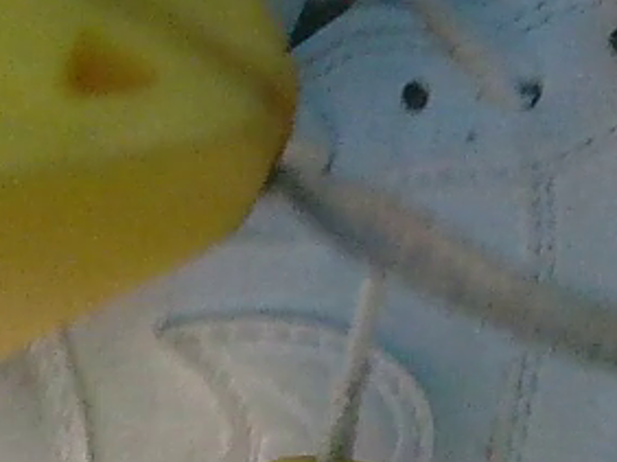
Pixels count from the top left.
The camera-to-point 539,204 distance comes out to 10 cm.
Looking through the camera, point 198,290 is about 10 cm away.
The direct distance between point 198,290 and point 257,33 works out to 5 cm.
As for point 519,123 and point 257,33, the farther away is point 519,123.
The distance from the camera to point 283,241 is 10 cm.
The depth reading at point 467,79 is 10 cm.
